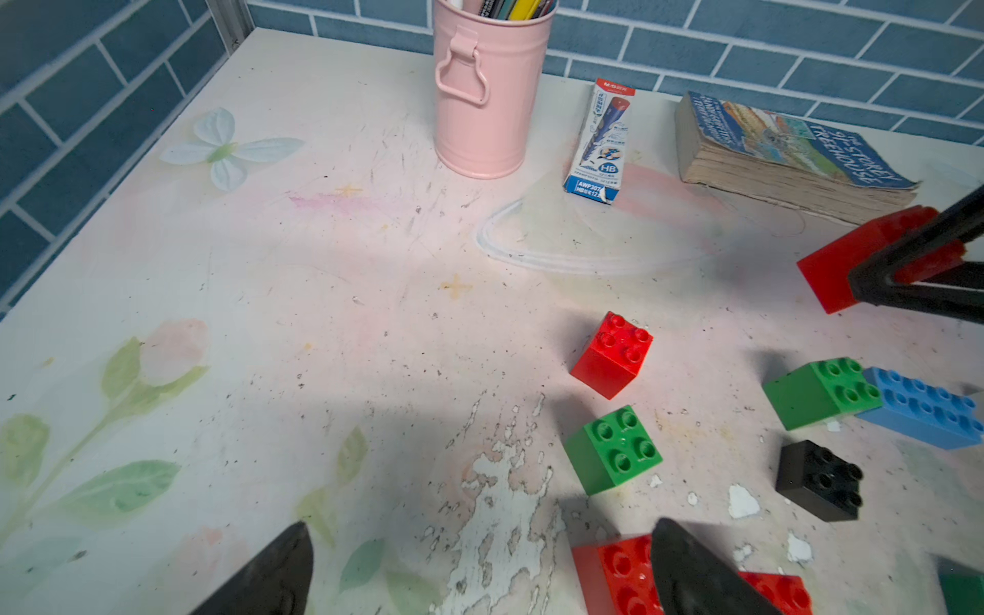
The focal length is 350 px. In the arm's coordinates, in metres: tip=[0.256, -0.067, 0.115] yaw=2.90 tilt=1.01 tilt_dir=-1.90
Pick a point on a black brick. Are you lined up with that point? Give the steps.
Black brick: at (821, 480)
Spot straight below the gripper: (455, 536)
Gap right in the picture ≈ 0.216 m
Gap up in the picture ≈ 0.025 m
Picture right, in the arm's axes = (cos(yaw), sin(yaw)) = (cos(2.90), sin(2.90)) = (-0.971, 0.239)
Picture up, in the arm's axes = (-sin(yaw), cos(yaw)) = (-0.239, -0.971)
Move = gap right * picture right + gap up * picture up = 0.216 * (-0.971, 0.239) + 0.025 * (-0.239, -0.971) = (-0.216, 0.027) m
Goal = tip + move = (0.256, -0.067) + (-0.216, 0.027) = (0.040, -0.040) m
Distance to move = sqrt((-0.216)^2 + 0.027^2) = 0.218 m
Lined up (within 0.02 m)? 0.218 >= 0.02, so no
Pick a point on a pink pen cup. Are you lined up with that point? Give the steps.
Pink pen cup: at (488, 96)
Spot straight below the gripper: (455, 536)
Gap right in the picture ≈ 0.012 m
Gap up in the picture ≈ 0.280 m
Picture right, in the arm's axes = (cos(yaw), sin(yaw)) = (cos(2.90), sin(2.90)) = (-0.971, 0.239)
Picture up, in the arm's axes = (-sin(yaw), cos(yaw)) = (-0.239, -0.971)
Move = gap right * picture right + gap up * picture up = 0.012 * (-0.971, 0.239) + 0.280 * (-0.239, -0.971) = (-0.079, -0.269) m
Goal = tip + move = (0.256, -0.067) + (-0.079, -0.269) = (0.177, -0.336) m
Distance to move = sqrt((-0.079)^2 + (-0.269)^2) = 0.280 m
Lined up (within 0.02 m)? 0.280 >= 0.02, so no
